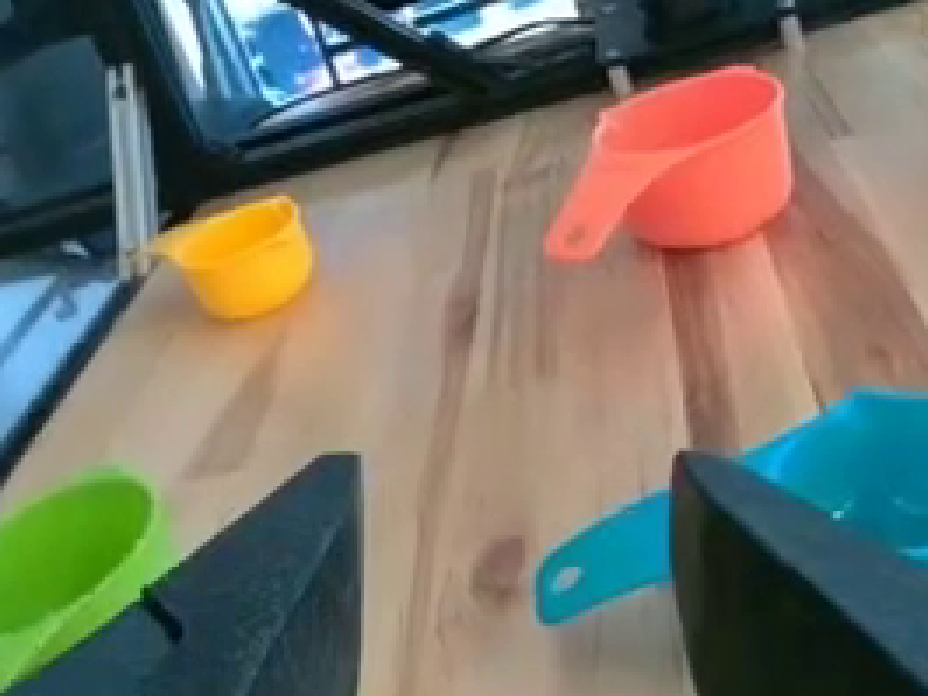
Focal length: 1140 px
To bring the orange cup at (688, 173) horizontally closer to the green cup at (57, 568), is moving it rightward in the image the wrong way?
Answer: yes
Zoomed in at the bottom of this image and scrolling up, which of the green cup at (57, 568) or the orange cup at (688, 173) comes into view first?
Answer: the green cup
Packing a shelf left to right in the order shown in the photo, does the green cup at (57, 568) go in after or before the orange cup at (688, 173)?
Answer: before
